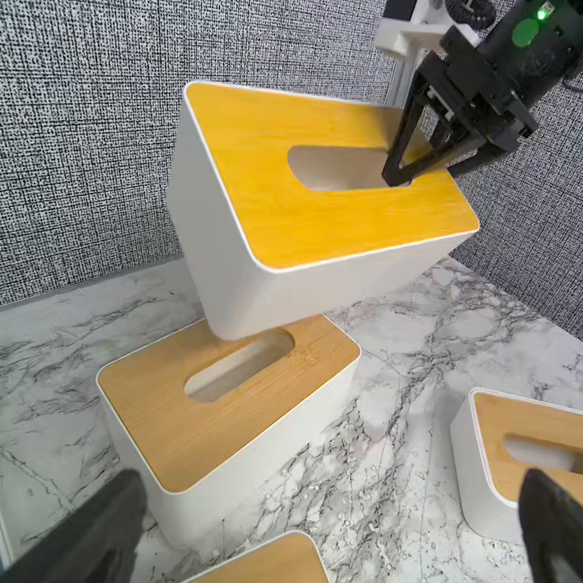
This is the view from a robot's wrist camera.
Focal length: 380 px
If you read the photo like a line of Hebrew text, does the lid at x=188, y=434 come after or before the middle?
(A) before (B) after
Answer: B
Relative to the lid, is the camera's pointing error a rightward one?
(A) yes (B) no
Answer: A
